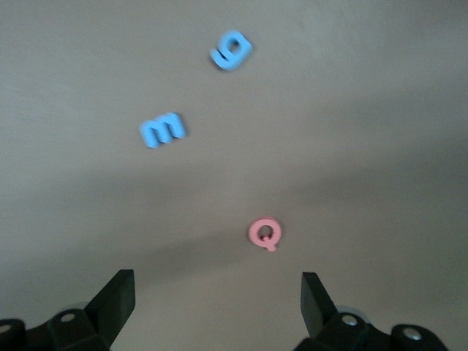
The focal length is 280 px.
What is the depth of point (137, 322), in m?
0.325
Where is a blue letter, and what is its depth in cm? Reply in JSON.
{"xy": [227, 58], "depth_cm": 24.6}
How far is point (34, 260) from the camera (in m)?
0.302
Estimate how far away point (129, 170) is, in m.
0.277
